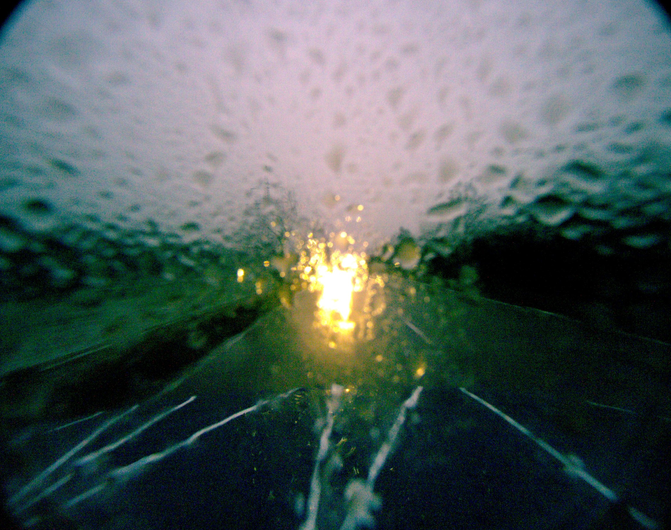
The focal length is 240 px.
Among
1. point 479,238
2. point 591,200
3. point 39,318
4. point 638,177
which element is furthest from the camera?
point 39,318

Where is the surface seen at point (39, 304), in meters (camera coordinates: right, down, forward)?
(-41.27, 5.53, 34.44)

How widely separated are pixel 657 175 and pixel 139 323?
1214 inches

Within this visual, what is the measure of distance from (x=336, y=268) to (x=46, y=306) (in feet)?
128

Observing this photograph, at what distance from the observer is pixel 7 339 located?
53.1 feet

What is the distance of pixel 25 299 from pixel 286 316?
59.5 metres

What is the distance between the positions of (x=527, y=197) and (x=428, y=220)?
1922 centimetres

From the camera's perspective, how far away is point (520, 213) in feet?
48.0

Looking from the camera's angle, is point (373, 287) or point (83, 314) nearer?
point (373, 287)

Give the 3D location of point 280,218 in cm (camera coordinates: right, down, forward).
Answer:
(-588, -491, 2603)

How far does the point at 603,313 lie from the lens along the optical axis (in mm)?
7008

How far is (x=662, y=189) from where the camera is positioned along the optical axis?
864cm

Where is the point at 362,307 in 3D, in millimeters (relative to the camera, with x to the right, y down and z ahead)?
(983, 1559, 8875)

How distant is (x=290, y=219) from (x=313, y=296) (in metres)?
15.1

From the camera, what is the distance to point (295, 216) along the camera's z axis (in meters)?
25.4

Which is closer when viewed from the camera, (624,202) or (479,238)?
(624,202)

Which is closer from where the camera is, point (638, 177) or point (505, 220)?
point (638, 177)

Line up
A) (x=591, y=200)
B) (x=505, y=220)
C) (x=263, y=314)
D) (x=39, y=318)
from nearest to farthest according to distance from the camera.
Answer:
(x=263, y=314) < (x=591, y=200) < (x=505, y=220) < (x=39, y=318)

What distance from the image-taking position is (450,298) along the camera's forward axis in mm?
10478

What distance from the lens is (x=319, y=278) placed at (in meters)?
25.8

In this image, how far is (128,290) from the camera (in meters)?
54.9

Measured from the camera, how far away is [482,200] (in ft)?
96.4

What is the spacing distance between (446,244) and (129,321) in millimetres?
34019
